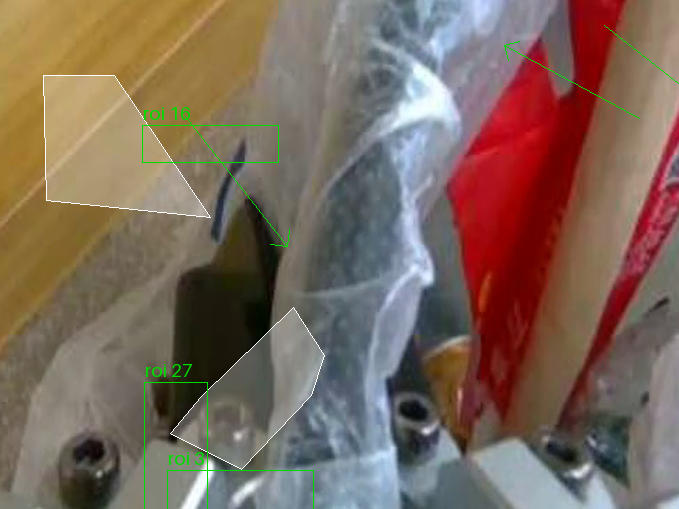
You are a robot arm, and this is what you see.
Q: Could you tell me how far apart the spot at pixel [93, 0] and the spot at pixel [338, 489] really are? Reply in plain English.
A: Roughly 0.291 m in a straight line.
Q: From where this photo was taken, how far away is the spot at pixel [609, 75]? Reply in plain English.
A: It's about 0.164 m away.
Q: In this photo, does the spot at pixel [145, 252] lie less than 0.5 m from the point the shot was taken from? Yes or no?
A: yes
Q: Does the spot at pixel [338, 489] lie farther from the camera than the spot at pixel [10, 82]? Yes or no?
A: no
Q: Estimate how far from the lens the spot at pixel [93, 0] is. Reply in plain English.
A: Maybe 0.330 m.
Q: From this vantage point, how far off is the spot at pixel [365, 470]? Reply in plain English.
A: Depth: 0.097 m.
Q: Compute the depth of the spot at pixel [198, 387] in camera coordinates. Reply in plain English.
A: Maybe 0.105 m.
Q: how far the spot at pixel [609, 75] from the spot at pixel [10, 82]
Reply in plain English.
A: About 0.253 m apart.
